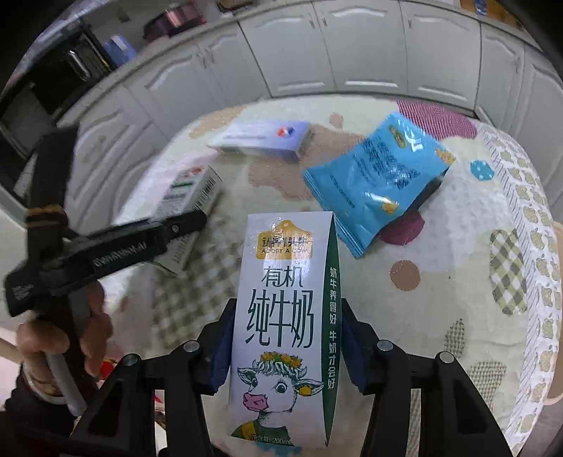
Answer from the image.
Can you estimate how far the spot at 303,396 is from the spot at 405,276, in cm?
9.4 cm.
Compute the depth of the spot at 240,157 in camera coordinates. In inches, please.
8.9 in.
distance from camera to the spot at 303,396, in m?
0.074 m.
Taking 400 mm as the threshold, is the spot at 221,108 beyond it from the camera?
Yes.
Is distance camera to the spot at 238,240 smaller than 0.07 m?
No.
